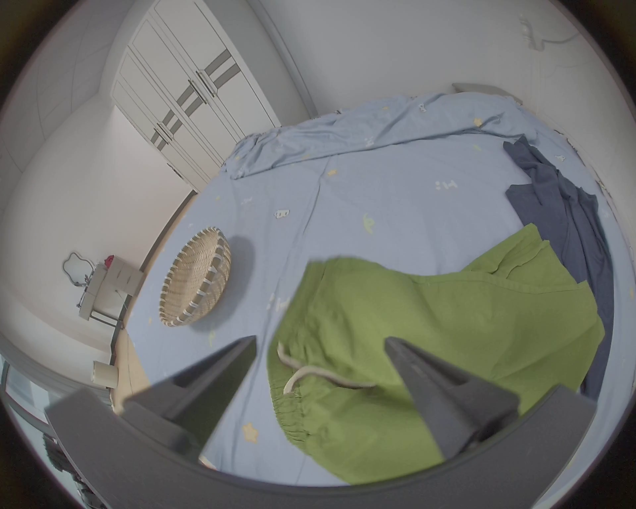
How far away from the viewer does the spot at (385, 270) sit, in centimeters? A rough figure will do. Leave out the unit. 26
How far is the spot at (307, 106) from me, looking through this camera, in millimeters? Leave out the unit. 1183
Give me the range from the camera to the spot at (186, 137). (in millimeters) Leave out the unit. 1120
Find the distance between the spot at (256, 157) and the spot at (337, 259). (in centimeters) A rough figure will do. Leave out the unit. 72
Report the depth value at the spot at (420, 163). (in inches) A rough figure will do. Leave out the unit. 14
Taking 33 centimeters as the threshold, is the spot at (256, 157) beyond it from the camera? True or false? True.
